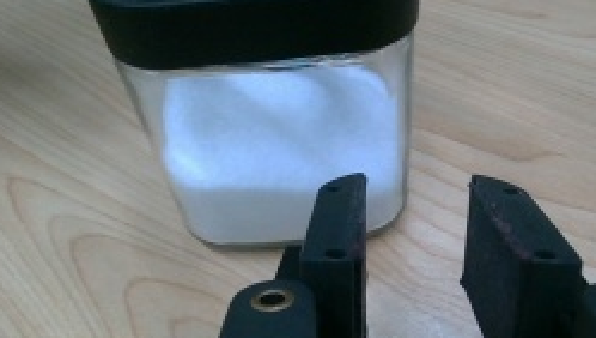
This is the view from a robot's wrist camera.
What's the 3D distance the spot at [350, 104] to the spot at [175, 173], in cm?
5.0

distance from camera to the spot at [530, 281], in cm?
6.9

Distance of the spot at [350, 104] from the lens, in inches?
5.4

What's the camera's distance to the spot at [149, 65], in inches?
4.6

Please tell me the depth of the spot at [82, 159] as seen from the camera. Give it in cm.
20.9

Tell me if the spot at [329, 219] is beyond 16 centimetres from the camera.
no

